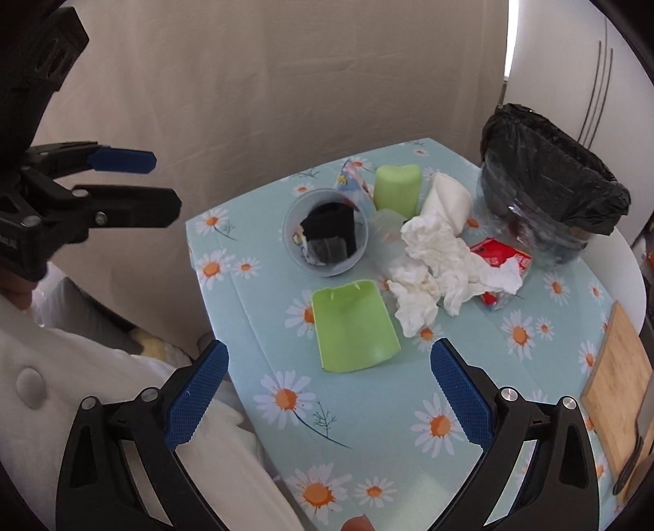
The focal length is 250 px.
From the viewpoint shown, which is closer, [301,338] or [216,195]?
[301,338]

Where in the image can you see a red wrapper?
(499,255)

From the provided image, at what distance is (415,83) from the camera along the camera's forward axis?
62.2cm

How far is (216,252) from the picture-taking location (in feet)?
1.132

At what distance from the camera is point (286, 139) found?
0.597 meters

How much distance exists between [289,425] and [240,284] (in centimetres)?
18.2

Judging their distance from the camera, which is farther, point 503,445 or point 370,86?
point 370,86

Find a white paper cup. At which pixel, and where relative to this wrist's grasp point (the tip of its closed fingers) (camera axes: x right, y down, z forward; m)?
(448, 202), offset (0.169, -0.132, 0.183)

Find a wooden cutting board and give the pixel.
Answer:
(621,392)

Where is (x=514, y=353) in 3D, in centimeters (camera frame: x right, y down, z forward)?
(22.6, 9.8, 22.8)

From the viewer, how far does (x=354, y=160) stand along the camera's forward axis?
0.471 meters

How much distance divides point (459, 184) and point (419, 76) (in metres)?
0.607

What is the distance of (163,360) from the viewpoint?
62.6 cm

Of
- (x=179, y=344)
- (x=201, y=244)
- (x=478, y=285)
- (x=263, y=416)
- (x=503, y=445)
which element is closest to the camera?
(x=503, y=445)

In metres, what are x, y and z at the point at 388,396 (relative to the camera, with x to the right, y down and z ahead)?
(0.061, 0.123, 0.221)

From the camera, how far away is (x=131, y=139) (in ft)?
1.205

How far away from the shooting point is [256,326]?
27.4 cm

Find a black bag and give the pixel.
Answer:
(548, 184)

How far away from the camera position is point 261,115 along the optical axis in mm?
509

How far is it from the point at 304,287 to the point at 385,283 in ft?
0.322

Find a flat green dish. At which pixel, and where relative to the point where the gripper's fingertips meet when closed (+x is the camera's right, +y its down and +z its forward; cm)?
(352, 327), offset (2.6, 2.0, 12.3)

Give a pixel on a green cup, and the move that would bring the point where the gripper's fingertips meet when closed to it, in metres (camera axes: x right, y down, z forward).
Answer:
[397,188], offset (0.091, -0.143, 0.173)

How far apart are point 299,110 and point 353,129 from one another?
19.5 centimetres
